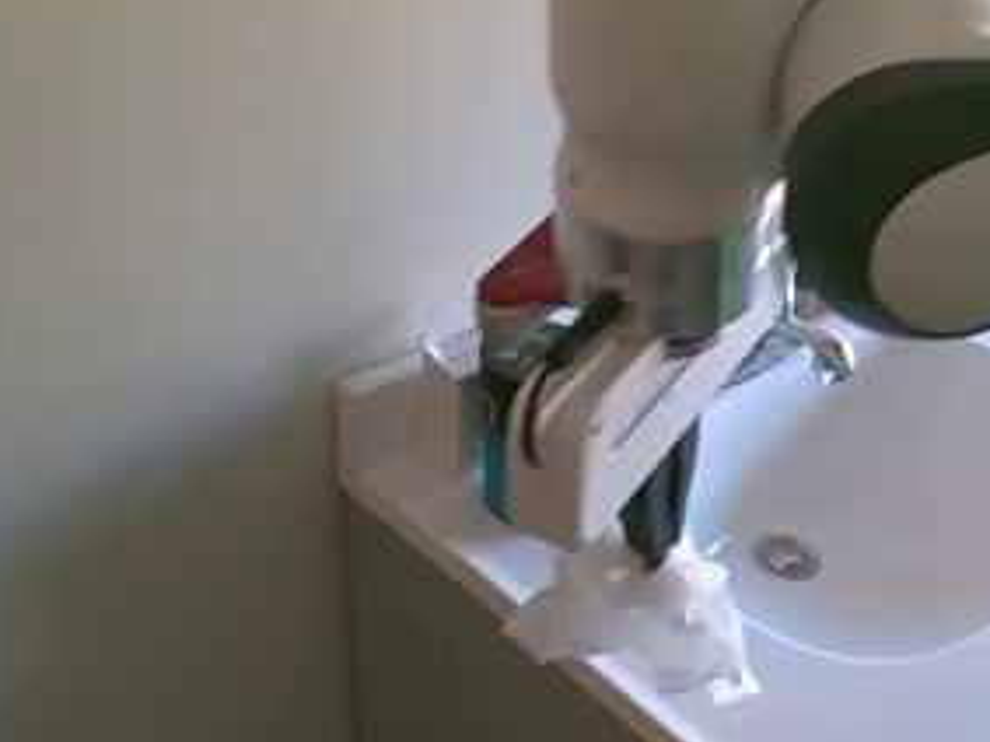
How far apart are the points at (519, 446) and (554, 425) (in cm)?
2.1
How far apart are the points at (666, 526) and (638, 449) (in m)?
0.099
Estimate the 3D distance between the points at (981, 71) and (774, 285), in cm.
25.1
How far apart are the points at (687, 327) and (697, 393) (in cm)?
7.9
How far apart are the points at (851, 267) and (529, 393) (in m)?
0.143
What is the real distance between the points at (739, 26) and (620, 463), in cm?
18.6
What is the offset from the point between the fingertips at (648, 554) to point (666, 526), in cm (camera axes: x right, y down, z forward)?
1.0, -1.4, -2.8
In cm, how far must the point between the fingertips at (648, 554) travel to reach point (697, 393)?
11.4
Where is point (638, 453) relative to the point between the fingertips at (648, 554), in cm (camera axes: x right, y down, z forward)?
-0.1, -4.2, -12.0
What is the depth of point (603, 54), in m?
0.471
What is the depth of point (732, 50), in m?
0.470
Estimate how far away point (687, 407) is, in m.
0.625
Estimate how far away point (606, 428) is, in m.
0.554
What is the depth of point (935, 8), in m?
0.449
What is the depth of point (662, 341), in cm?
56.9
